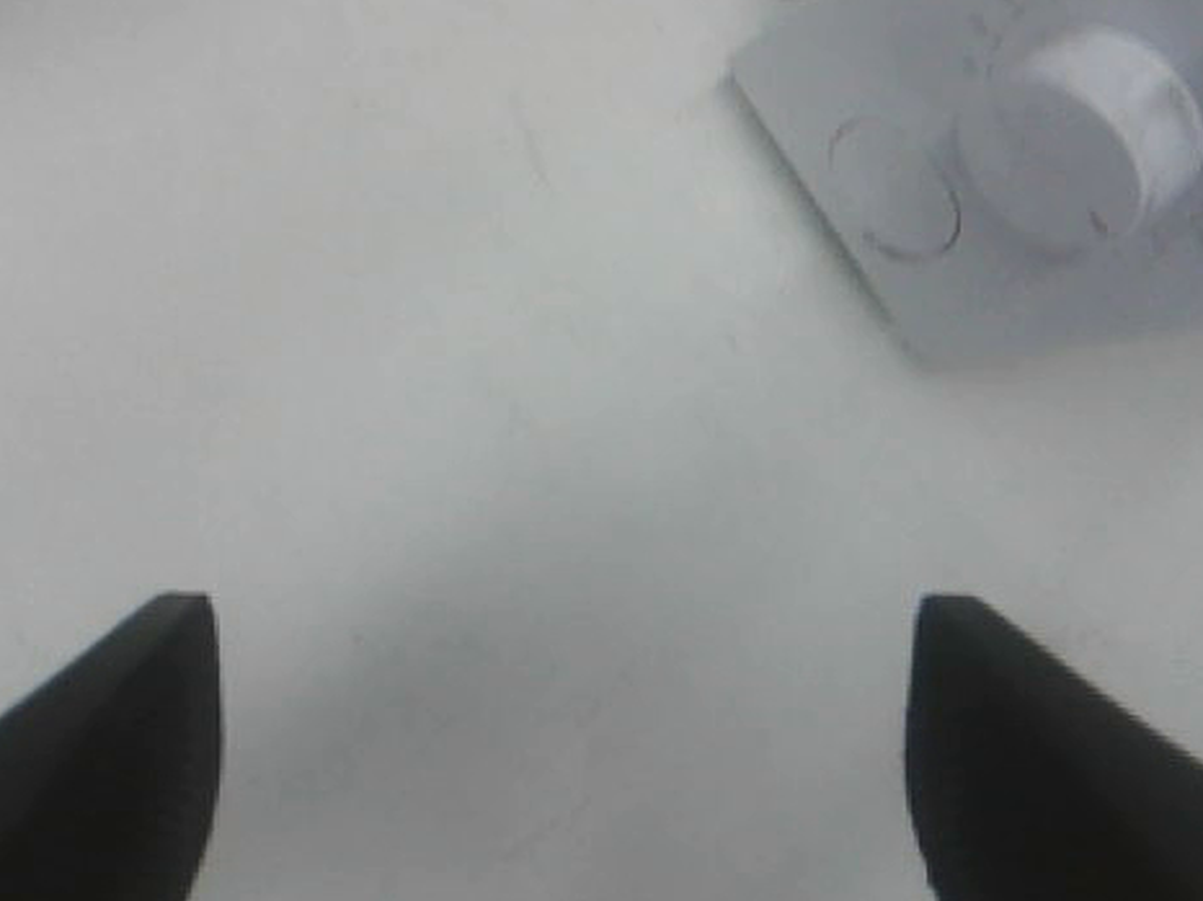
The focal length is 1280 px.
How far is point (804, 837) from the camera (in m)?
0.312
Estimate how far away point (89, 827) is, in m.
0.088
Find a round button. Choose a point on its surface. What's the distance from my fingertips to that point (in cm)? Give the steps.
Where the fingertips would meet: at (572, 682), depth ≈ 12.0 cm
Round button: at (1082, 140), depth ≈ 21.3 cm
Forward = object depth - fingertip depth = 21.3 - 12.0 = 9.3 cm
Right of the fingertips ≈ 8.4 cm
Down from the fingertips ≈ -6.5 cm
Total distance = √(forward² + right² + down²) = √(9.3² + 8.4² + (-6.5)²) = 14.1 cm
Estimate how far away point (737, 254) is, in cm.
32.5
